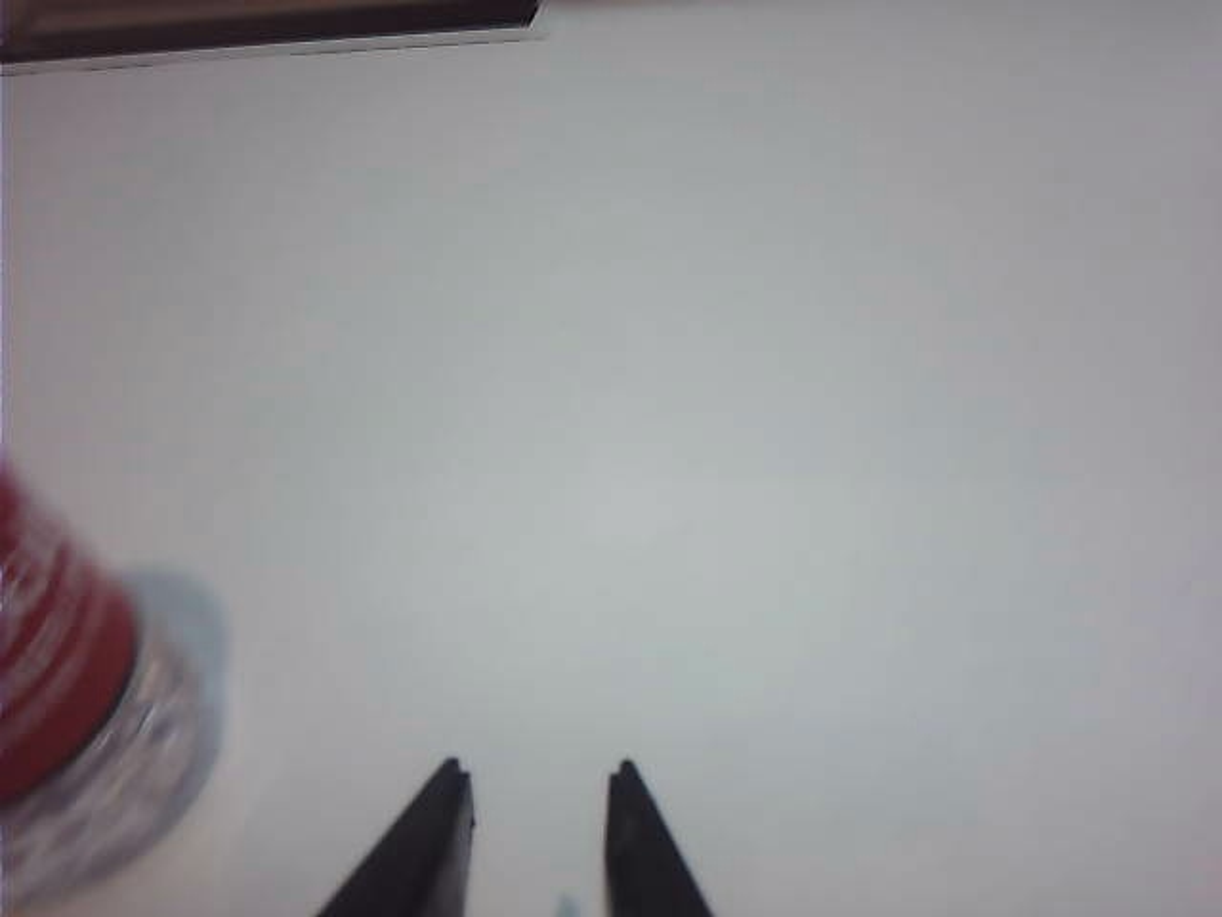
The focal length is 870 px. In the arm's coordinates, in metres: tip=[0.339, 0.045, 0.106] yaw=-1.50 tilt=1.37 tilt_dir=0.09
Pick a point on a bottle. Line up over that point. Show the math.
Bottle: pixel (58, 707)
Spot straight below the gripper: below the image
Gap right in the image: about -0.095 m
Gap up in the image: about 0.034 m
Image right, in the arm's axes = (cos(yaw), sin(yaw)) = (cos(-1.50), sin(-1.50)) = (0.071, -0.997)
Image up, in the arm's axes = (-sin(yaw), cos(yaw)) = (0.997, 0.071)
Move = gap right * image right + gap up * image up = -0.095 * (0.071, -0.997) + 0.034 * (0.997, 0.071) = (0.027, 0.097) m
New position = tip + move = (0.339, 0.045) + (0.027, 0.097) = (0.366, 0.142) m
Distance to move = sqrt(0.027^2 + 0.097^2) = 0.101 m
Already lined up (within 0.02 m)? 0.101 >= 0.02, so no
